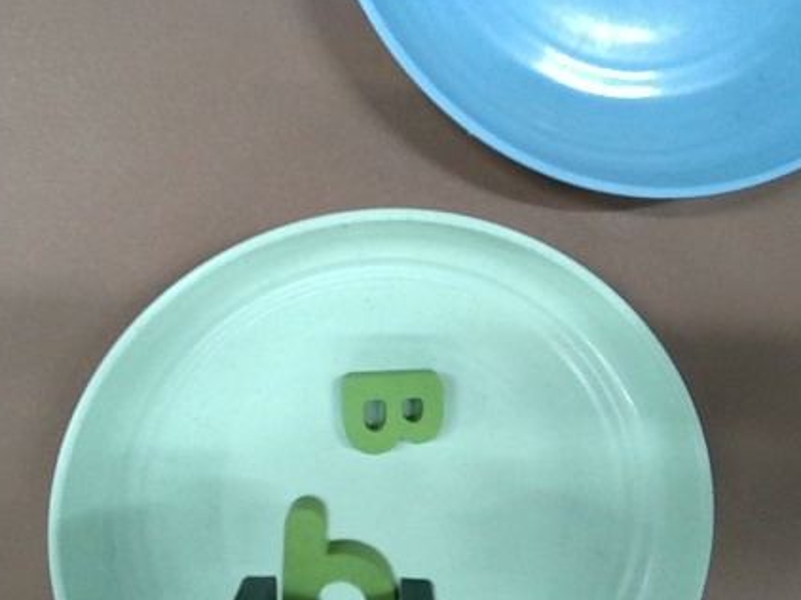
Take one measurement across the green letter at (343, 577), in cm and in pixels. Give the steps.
Real size ~ 2.3 cm
Edges: (283, 577), (393, 577)
Apparent size = 393 - 283 = 110 px
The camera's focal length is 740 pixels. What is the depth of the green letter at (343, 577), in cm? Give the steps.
Depth = focal length * real size / apparent size = 740 * 2.3 / 110 = 15.5 cm
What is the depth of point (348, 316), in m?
0.224
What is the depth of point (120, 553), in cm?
22.4
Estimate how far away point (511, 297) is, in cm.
22.4
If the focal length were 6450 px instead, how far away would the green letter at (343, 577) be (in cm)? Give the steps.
Depth = focal length * real size / apparent size = 6450 * 2.3 / 110 = 134.9 cm
